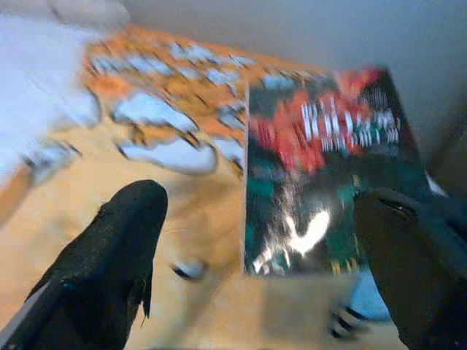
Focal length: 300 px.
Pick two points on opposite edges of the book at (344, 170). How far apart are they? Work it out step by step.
Real size ~ 13.0 cm
Endpoints: (246, 173), (422, 169)
Size in pixels = sqrt((422 - 246)**2 + (173 - 169)**2) = 176 px
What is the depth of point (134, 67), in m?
0.79
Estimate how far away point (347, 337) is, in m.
0.28
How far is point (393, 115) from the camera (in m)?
0.25
